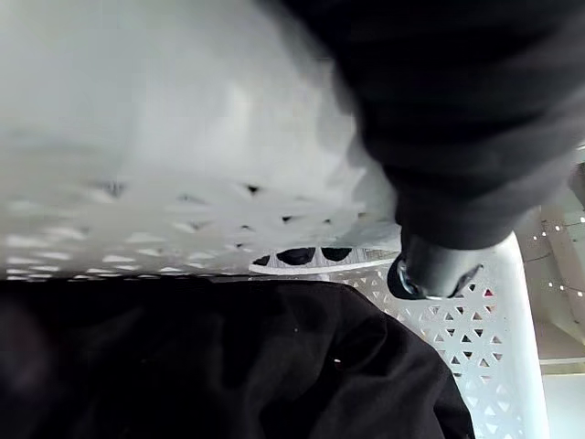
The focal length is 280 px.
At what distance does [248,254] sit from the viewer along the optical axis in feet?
0.33

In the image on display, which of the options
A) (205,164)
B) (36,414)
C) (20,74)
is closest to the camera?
(20,74)

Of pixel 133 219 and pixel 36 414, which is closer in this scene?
pixel 133 219

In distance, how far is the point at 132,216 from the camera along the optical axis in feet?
0.22

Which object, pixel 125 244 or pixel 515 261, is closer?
pixel 125 244

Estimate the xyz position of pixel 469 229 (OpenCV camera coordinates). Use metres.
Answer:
(0.037, 0.000, 0.060)

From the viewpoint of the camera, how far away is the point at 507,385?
0.524 feet

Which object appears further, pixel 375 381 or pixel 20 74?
pixel 375 381

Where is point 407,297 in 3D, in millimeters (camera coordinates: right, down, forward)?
(37, 24, 94)

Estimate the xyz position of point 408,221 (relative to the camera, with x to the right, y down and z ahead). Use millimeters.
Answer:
(27, -1, 68)

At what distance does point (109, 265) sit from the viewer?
106 millimetres

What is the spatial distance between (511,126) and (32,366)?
0.15 meters

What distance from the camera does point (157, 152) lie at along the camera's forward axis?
46 millimetres

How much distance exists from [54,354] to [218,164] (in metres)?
0.11

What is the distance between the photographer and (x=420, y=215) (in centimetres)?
6.3

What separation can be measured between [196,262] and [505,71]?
102 millimetres

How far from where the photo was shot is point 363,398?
11.3 centimetres

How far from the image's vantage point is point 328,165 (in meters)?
0.06

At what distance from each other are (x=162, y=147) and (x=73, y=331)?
0.361ft

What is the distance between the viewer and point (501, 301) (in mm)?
171

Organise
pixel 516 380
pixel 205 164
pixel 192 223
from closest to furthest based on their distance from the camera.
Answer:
pixel 205 164 < pixel 192 223 < pixel 516 380

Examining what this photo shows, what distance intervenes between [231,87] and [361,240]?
0.219 feet
